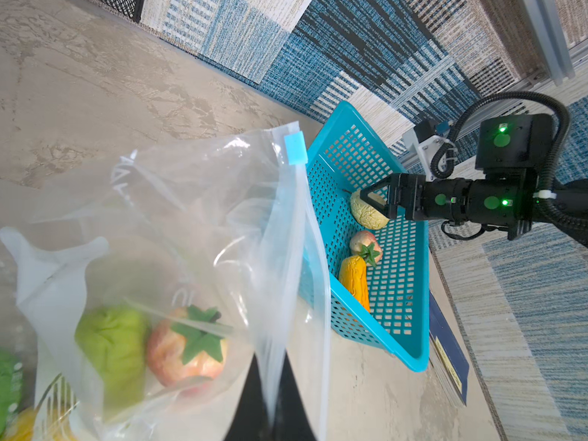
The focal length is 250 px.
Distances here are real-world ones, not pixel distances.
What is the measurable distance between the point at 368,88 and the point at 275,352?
0.639 meters

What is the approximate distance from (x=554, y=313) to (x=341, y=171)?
0.534 meters

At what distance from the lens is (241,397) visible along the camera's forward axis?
7.1cm

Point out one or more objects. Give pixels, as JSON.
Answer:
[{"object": "light-blue slider", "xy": [295, 149]}, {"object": "zipper", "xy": [285, 307]}]

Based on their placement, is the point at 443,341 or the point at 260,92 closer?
the point at 260,92

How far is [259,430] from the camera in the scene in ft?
0.204

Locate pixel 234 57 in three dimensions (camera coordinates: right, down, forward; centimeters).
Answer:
(-11.7, -29.3, 46.9)

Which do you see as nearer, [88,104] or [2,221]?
[2,221]

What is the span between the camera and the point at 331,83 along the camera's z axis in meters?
0.568

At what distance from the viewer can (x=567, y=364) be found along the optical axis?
1.876 ft

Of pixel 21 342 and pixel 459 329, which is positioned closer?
pixel 21 342

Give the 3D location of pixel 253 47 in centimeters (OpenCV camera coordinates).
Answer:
(-7.7, -30.5, 46.2)

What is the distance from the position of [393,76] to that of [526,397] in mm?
723

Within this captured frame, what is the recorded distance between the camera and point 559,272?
1.956 ft

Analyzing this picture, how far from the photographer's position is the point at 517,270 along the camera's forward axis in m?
0.646

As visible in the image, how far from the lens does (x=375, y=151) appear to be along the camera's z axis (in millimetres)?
520

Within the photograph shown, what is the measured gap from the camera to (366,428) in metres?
0.365

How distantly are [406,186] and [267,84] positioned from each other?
347 mm
